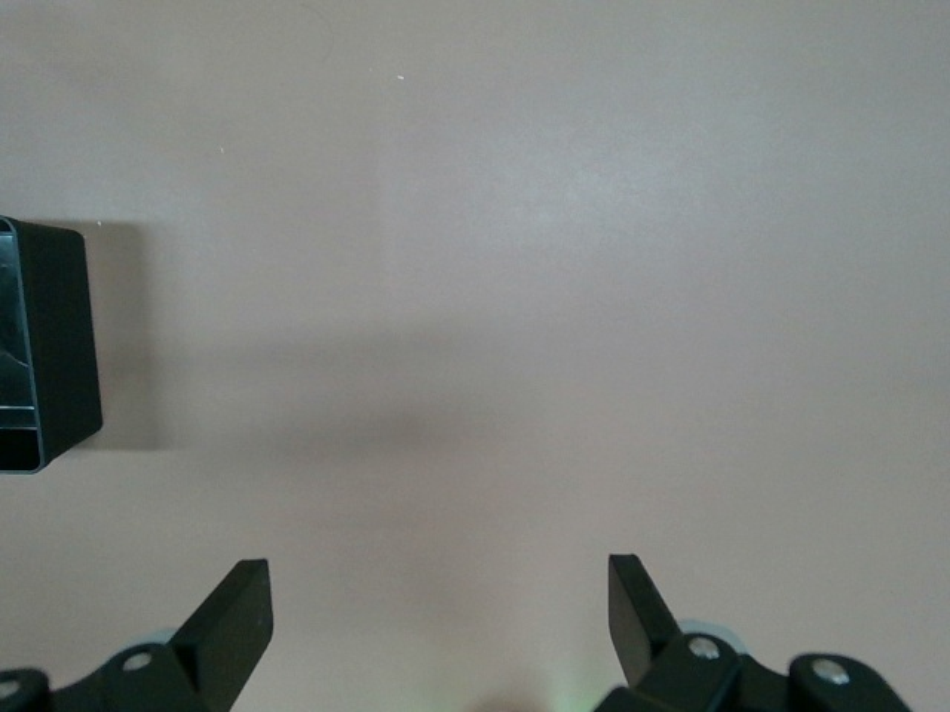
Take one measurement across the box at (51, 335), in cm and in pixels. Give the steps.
Physical span: about 22.8 cm
Edge pixels: (51, 226), (51, 460)
Span in pixels = 460 - 226 = 234 px
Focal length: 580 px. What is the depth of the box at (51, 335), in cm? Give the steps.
Depth = focal length * physical span / span in pixels = 580 * 22.8 / 234 = 56.5 cm
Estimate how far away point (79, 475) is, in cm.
65.7
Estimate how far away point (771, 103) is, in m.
0.569
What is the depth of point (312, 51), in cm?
57.0
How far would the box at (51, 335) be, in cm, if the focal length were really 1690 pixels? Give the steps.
Depth = focal length * physical span / span in pixels = 1690 * 22.8 / 234 = 164.7 cm
